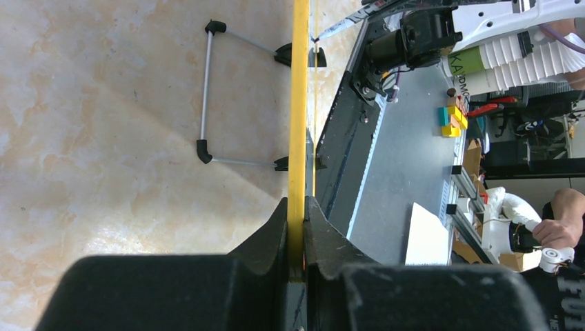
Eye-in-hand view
With one ping from a sonar on the camera, would it pick up the echo off the marker seen at <360, 15> before the one off the yellow strip seen at <297, 147>?
1: yes 2: no
Answer: 2
If the photo is cropped starting at the upper edge, would the marker seen at <360, 15> be removed before the yellow strip seen at <297, 147>?
1: yes 2: no
Answer: 1
If the right side of the image is trimmed away right up to the gripper, is the marker seen at <360, 15> removed?
1: no 2: yes
Answer: 2
